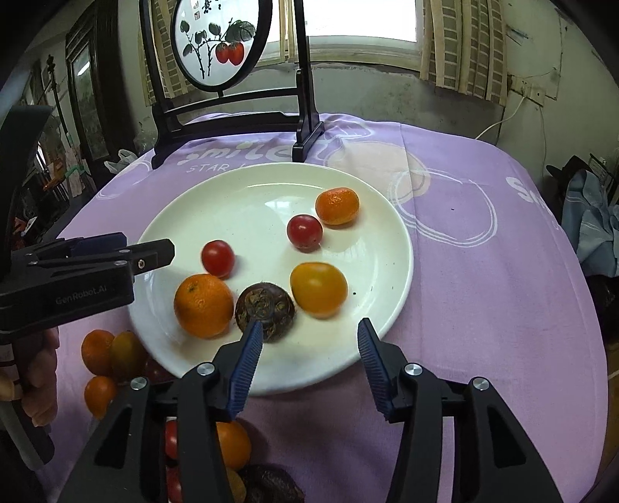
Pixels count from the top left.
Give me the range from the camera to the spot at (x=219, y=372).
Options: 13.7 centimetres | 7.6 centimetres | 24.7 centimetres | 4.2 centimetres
7.6 centimetres

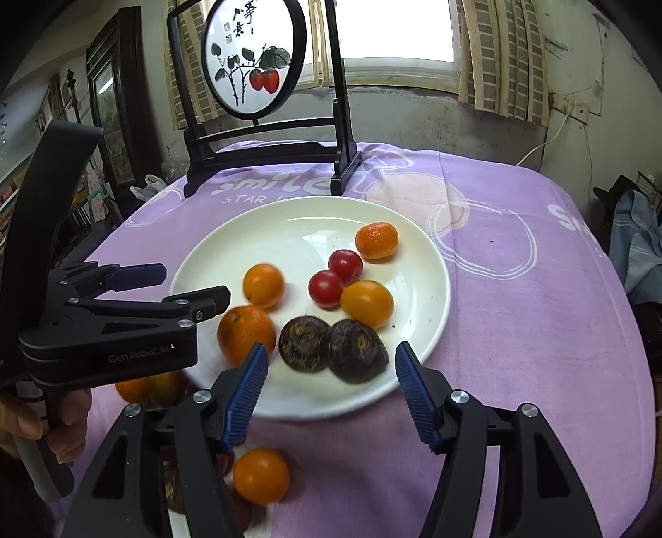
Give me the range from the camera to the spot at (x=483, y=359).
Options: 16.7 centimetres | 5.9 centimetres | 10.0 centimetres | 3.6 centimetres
16.7 centimetres

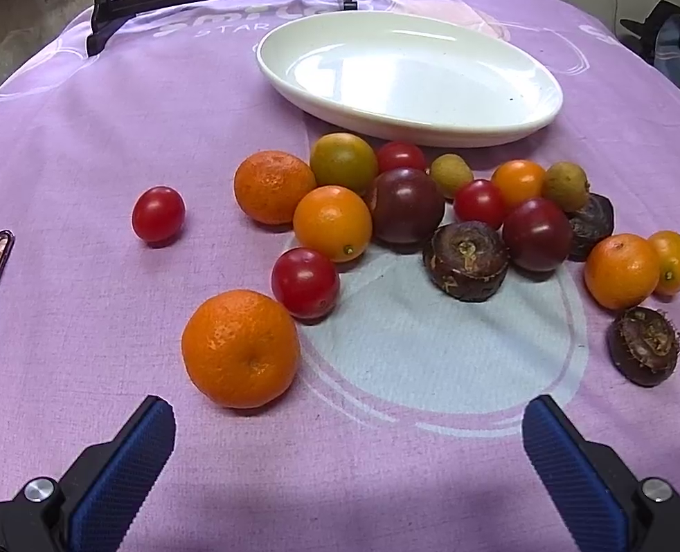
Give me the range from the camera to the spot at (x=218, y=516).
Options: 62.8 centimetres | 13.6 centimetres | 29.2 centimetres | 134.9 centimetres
13.6 centimetres

